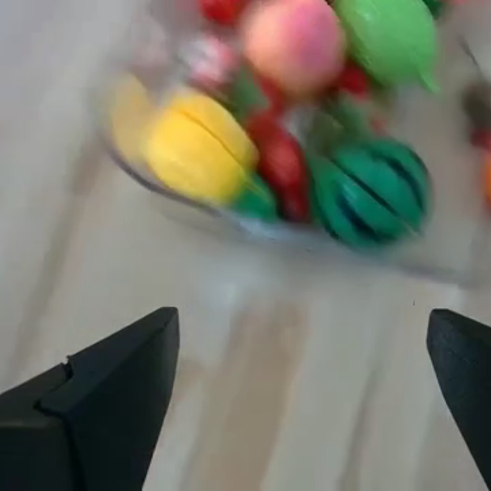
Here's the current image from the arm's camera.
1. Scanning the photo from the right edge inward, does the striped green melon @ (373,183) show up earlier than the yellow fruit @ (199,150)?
yes
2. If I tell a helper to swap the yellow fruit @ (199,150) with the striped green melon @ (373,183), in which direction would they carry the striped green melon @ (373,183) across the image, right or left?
left
